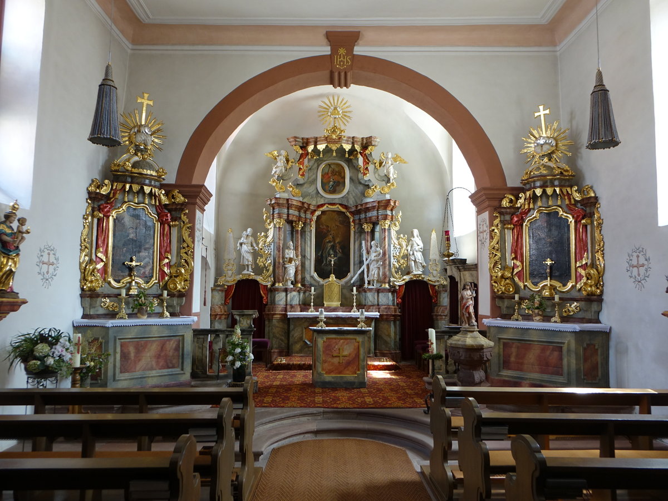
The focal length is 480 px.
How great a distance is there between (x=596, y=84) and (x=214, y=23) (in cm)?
622

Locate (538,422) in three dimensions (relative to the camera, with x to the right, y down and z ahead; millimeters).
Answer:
(1376, 1158, 3230)

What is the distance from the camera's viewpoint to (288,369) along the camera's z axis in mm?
11047

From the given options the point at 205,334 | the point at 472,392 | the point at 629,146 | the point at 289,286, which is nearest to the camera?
the point at 472,392

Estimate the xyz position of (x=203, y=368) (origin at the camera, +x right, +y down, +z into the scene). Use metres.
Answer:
(-2.17, 1.96, 7.98)

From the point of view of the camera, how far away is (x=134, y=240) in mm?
7469

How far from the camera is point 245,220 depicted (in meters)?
15.1

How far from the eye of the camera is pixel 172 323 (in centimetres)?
734

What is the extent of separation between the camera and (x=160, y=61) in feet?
28.0

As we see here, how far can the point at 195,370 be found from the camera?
8000mm

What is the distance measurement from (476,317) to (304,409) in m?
6.59

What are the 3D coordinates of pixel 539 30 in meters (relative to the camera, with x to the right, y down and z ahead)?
(3.62, -3.86, 8.42)

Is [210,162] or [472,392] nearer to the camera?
[472,392]

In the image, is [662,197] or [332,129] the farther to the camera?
[332,129]

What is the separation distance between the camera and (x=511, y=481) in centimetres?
276

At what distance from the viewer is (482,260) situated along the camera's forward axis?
8383 mm

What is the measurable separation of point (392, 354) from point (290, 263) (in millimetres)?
3687

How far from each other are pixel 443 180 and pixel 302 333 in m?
6.47

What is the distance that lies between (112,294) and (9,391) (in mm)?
3493

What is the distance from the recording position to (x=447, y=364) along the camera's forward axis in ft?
27.5

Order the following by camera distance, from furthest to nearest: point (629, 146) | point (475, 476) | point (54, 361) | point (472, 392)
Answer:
1. point (629, 146)
2. point (54, 361)
3. point (472, 392)
4. point (475, 476)

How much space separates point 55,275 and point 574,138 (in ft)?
26.5

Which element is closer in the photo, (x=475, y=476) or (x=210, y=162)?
(x=475, y=476)
